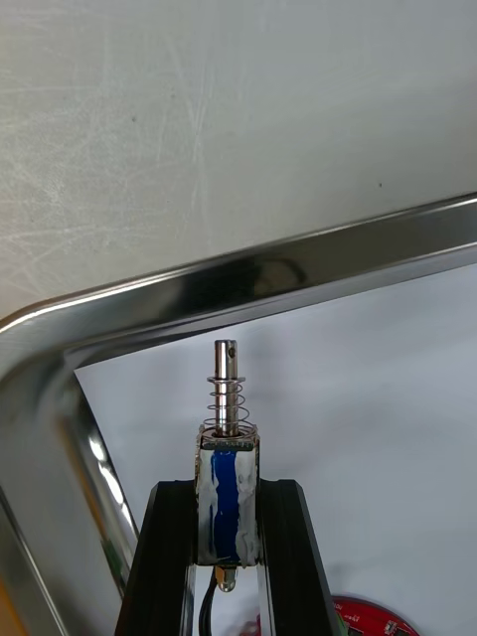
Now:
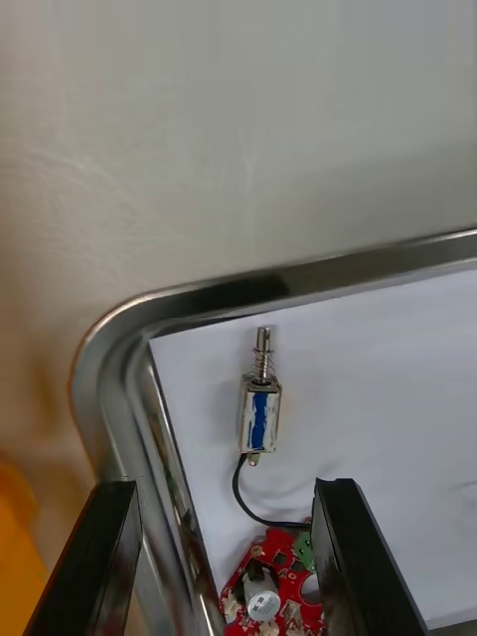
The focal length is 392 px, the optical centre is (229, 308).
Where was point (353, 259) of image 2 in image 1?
[343, 240]
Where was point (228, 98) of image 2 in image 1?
[160, 31]
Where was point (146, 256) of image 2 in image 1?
[65, 256]
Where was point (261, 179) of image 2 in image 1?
[215, 141]
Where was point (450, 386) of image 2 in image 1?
out of view
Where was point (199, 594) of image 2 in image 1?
out of view
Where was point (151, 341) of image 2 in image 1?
[77, 372]
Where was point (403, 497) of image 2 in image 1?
[442, 569]
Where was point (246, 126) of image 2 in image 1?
[189, 69]
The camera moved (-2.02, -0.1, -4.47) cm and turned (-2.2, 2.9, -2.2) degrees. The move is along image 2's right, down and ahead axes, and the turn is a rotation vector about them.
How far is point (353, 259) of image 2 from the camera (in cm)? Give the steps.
Same point in image 1: (343, 240)
Lens distortion: small
With the camera's turn undone = (343, 240) rotated by (2.2, -2.9, 2.2) degrees = (325, 229)
Shift in y = 229 - 259 = -30 px
Pixels from centre = 229 - 308 = -79 px
Depth = (focal length * move down - pixels from centre * move ahead) / shift = (392 * (-0.1) - (-79) * (-4.47)) / (-30) = (-39.2 - 353.13) / (-30) = -392.33 / (-30) = 13.1 cm
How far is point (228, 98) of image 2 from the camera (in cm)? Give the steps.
Same point in image 1: (160, 31)
Lens distortion: small
With the camera's turn undone = (160, 31) rotated by (2.2, -2.9, 2.2) degrees = (148, 2)
Shift in y = 2 - 98 = -96 px
Pixels from centre = 2 - 308 = -306 px
Depth = (focal length * move down - pixels from centre * move ahead) / shift = (392 * (-0.1) - (-306) * (-4.47)) / (-96) = (-39.2 - 1367.82) / (-96) = -1407.02 / (-96) = 14.7 cm
